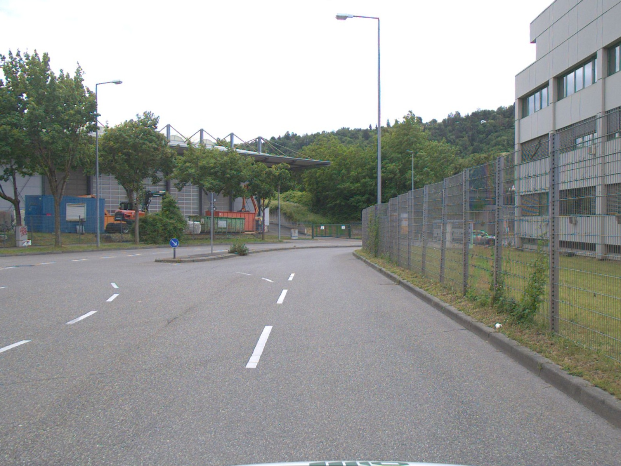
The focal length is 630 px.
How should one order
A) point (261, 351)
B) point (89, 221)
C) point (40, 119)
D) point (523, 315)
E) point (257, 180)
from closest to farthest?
point (261, 351) < point (523, 315) < point (40, 119) < point (89, 221) < point (257, 180)

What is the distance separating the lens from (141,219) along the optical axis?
52958 mm

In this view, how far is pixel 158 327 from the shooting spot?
31.7 ft

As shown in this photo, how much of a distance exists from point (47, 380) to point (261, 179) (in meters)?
59.9

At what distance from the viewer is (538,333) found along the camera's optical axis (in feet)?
26.4

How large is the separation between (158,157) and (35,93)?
11313 millimetres

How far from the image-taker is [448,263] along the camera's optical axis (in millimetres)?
14755

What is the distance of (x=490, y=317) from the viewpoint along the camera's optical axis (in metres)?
9.65

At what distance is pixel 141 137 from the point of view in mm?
50520

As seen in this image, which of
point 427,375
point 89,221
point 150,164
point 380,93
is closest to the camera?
point 427,375

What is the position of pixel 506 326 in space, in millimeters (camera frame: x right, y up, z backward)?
(2801, -1279, -8901)

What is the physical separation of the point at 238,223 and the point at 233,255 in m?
38.1

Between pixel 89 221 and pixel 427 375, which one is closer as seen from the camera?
pixel 427 375

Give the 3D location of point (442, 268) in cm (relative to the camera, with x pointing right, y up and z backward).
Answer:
(323, -81, -1525)

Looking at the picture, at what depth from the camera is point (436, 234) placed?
16.3m

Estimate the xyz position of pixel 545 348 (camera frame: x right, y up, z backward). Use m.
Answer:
(2.72, -1.27, -7.18)

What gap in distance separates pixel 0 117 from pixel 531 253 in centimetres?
3886

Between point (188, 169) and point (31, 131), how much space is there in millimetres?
19989

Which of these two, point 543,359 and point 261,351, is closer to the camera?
point 543,359

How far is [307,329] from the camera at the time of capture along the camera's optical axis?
9660 millimetres

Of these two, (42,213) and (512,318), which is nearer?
(512,318)

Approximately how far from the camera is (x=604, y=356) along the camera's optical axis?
21.4 ft

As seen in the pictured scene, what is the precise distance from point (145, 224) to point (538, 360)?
48.6 meters
